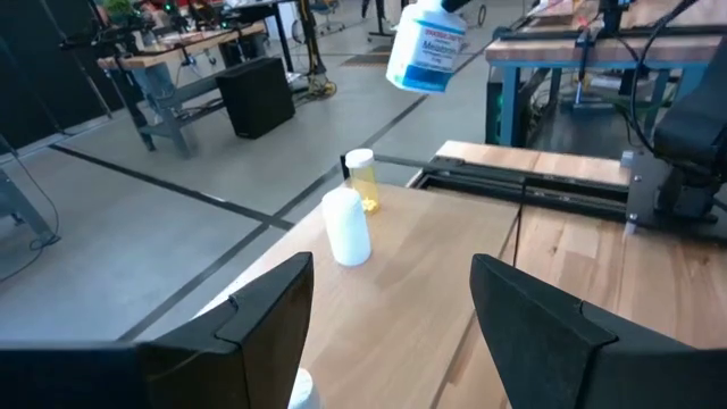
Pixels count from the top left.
Query: I'd like the distance from the camera to the blue label @ [428, 47].
Result: 0.26 meters
Query: I'd like the distance from the camera to the point at [74, 264].
Result: 2.07 meters
Query: I'd like the distance from the camera to the point at [165, 73].
Result: 2.87 meters
Query: I'd like the distance from the camera to the point at [160, 249].
Result: 2.08 meters
Query: I'd like the distance from the camera to the white bottle @ [347, 228].
Result: 0.30 meters
Query: I'd like the distance from the camera to the point at [144, 40].
Result: 2.91 meters
Query: Which has the lower depth value, the point at [701, 318] or the point at [624, 278]?
Result: the point at [701, 318]
